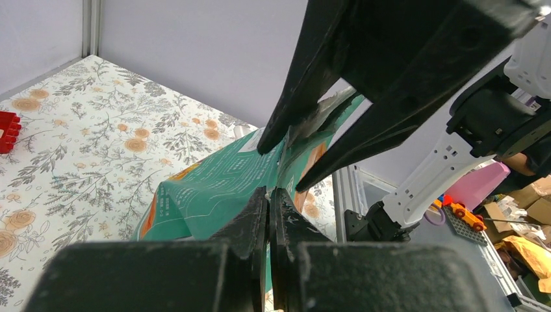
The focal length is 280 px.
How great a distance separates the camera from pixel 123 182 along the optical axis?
0.49m

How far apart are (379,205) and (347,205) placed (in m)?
0.17

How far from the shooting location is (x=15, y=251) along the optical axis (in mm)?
356

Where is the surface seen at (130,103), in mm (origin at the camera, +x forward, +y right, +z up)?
(641, -337, 128)

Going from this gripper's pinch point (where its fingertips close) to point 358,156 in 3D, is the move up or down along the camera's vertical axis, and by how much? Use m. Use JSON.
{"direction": "up", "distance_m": 0.020}

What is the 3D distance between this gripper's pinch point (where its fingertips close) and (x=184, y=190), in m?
0.12

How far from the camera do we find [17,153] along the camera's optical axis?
1.461 ft

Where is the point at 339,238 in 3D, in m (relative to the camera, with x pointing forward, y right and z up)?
(0.624, 0.140, -0.179)

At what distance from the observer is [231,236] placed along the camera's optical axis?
3.21 inches

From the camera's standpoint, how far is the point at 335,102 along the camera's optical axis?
0.607 ft

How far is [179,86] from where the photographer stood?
76.7cm

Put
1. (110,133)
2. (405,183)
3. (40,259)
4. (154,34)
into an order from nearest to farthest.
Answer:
(40,259)
(405,183)
(110,133)
(154,34)

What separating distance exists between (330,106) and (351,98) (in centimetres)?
1.9

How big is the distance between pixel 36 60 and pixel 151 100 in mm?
228

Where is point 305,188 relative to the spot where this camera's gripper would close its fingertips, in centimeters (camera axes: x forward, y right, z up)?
(1.5, 1.9, 0.1)

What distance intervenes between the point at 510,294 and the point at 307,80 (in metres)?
0.96

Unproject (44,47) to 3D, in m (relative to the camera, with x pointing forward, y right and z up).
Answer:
(0.582, -0.490, 0.236)

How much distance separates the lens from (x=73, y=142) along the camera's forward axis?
50.5cm

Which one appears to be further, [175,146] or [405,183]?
[175,146]

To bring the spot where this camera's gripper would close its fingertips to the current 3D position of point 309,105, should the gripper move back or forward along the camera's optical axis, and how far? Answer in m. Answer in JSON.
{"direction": "forward", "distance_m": 0.019}

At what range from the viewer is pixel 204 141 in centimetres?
66.0

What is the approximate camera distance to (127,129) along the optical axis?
0.58 meters

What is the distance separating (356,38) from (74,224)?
457 mm

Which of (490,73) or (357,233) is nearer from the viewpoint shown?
(490,73)

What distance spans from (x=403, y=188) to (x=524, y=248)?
8.466 feet

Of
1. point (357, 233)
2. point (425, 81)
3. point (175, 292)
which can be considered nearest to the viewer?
point (175, 292)

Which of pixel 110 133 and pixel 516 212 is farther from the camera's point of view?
pixel 516 212
